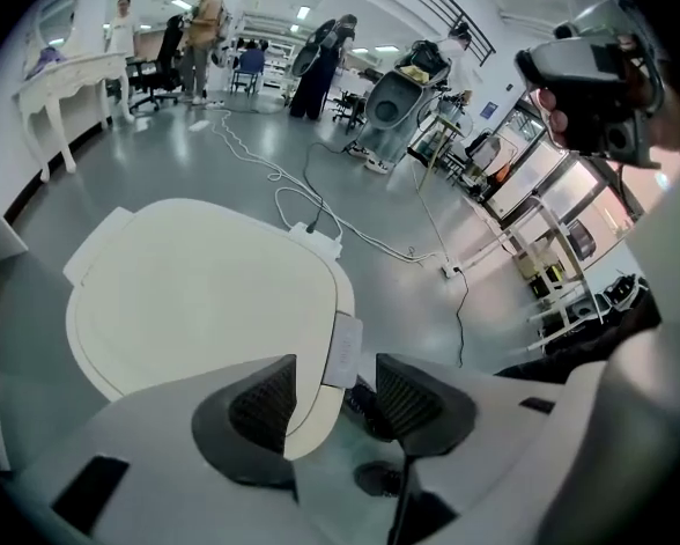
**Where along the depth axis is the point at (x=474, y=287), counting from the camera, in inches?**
42.1 in.

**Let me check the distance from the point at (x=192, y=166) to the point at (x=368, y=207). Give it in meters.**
1.091 m.

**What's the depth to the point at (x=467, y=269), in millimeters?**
1179 mm.

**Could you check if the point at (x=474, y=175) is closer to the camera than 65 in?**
No.

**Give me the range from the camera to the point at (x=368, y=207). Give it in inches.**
41.9 in.

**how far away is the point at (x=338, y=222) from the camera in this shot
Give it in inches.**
34.0 in.

